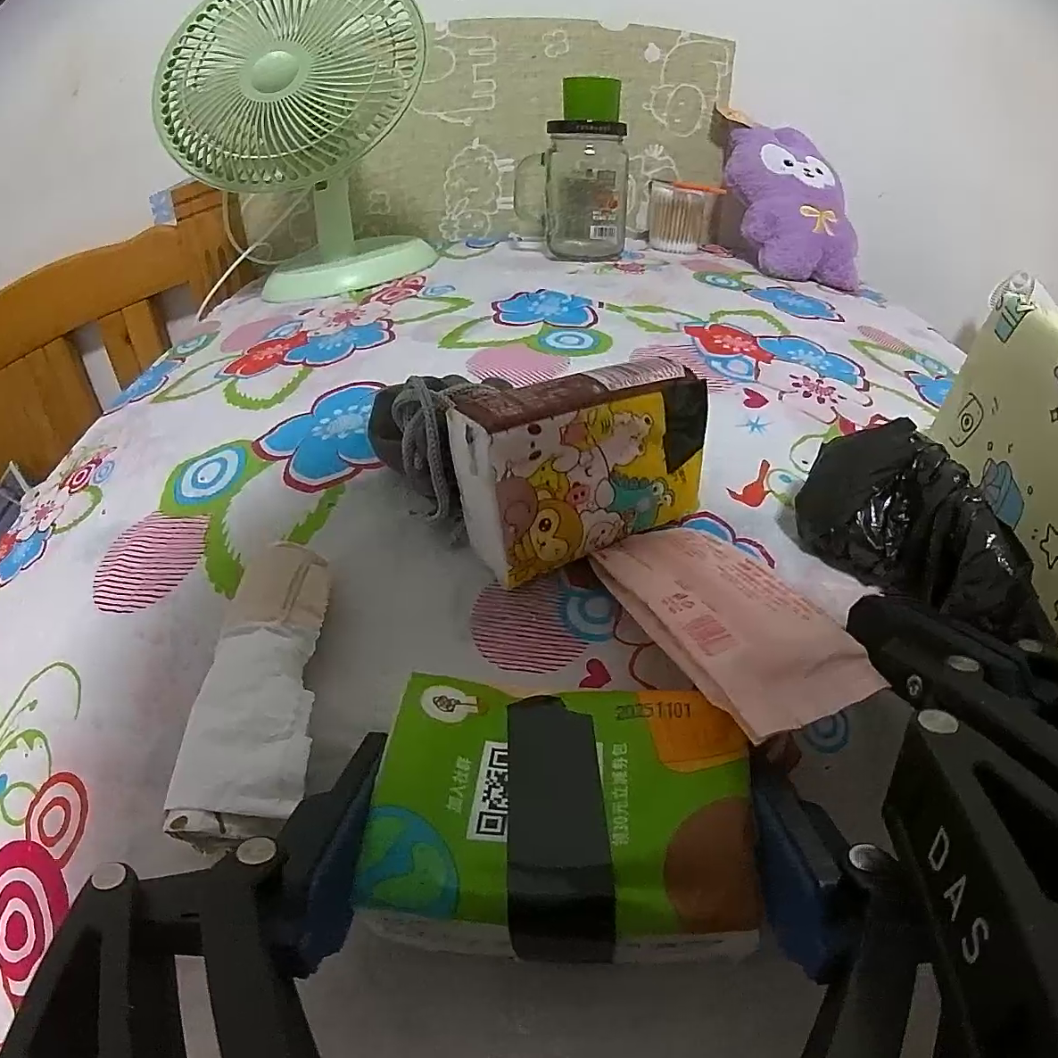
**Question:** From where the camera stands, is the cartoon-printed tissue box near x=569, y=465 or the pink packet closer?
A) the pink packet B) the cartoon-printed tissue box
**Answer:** A

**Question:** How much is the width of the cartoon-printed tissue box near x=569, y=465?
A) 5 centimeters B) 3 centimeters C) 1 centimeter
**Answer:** A

